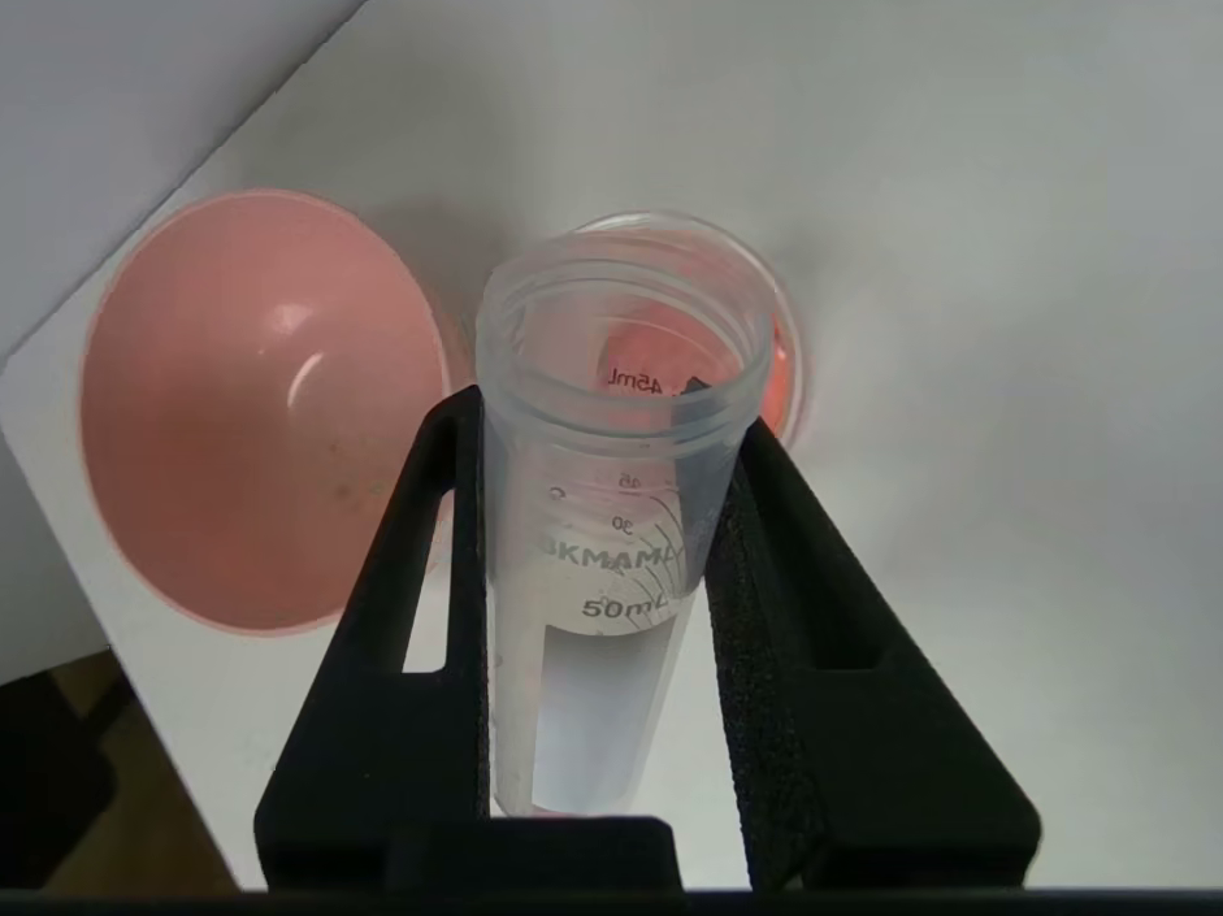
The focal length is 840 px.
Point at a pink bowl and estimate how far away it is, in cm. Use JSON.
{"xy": [261, 368], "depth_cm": 34.4}
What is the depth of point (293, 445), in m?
0.35
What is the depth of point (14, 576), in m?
0.63
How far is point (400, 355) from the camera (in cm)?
33.1
